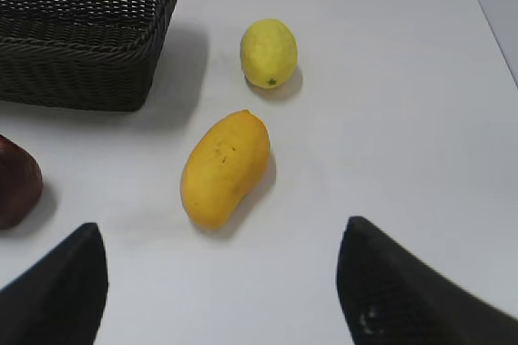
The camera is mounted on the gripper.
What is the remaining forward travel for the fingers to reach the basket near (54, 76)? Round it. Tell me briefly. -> About 31 cm, forward only.
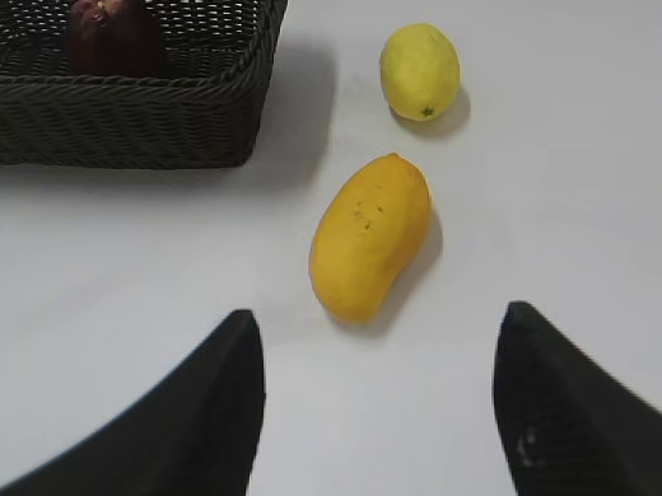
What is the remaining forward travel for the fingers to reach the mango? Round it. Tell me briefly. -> About 23 cm, forward only.
